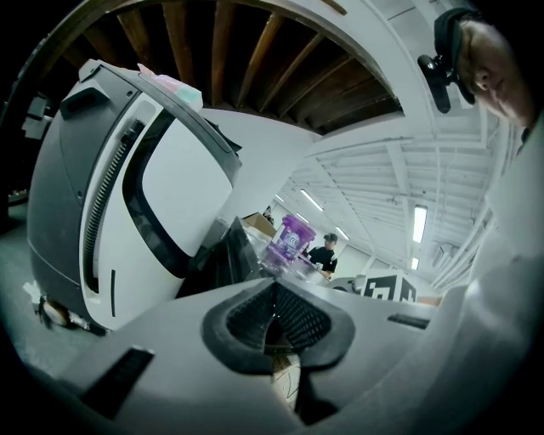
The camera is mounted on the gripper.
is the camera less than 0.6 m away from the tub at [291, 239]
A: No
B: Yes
B
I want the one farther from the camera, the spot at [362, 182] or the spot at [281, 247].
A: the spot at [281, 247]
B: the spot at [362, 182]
B
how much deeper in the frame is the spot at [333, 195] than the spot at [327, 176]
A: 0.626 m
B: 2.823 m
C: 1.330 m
A
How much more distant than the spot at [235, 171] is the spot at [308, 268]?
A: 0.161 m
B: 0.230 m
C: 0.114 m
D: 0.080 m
B
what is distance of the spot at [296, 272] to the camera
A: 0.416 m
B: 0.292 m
A
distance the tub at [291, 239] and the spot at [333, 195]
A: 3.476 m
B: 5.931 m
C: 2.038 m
A
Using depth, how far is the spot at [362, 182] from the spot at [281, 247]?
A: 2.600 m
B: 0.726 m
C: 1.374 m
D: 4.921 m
A
